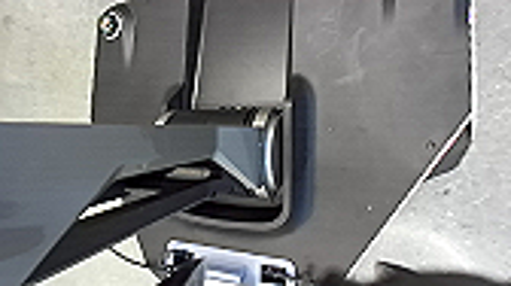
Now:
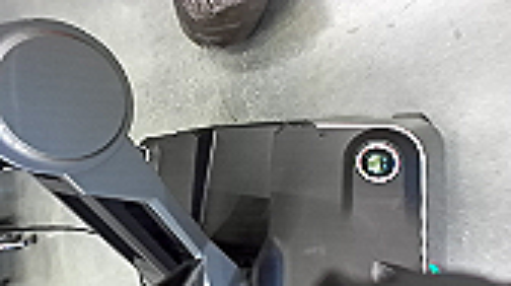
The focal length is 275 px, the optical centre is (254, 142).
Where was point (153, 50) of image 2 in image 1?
out of view
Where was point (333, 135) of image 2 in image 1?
out of view
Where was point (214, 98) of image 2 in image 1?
out of view
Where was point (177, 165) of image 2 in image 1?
[162, 26]
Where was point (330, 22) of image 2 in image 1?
out of view
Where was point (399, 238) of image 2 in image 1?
[448, 42]
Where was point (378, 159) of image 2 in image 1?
out of view
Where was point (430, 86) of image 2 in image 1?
out of view
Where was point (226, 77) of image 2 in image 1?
out of view
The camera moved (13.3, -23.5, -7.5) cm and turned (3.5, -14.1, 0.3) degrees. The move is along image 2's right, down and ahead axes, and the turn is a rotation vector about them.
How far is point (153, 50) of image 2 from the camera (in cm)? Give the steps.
Same point in image 1: out of view, so can't triangulate
Depth by eye ~ 108.3 cm
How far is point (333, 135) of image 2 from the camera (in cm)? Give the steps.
Same point in image 1: out of view, so can't triangulate
Depth by eye ~ 42.2 cm
